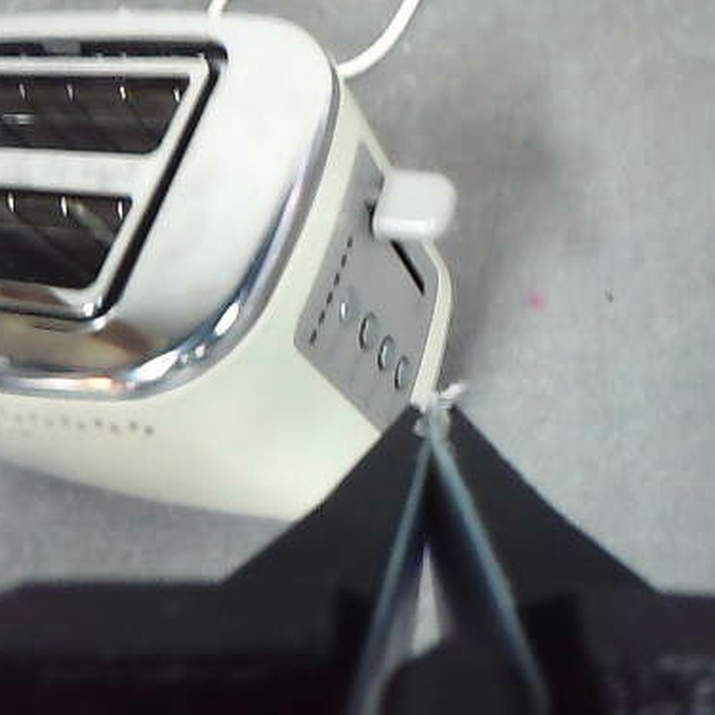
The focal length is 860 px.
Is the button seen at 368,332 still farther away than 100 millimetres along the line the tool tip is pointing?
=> Yes
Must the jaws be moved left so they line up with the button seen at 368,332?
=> Yes
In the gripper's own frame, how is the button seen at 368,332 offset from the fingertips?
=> 29 millimetres to the left, 72 millimetres down, 176 millimetres forward
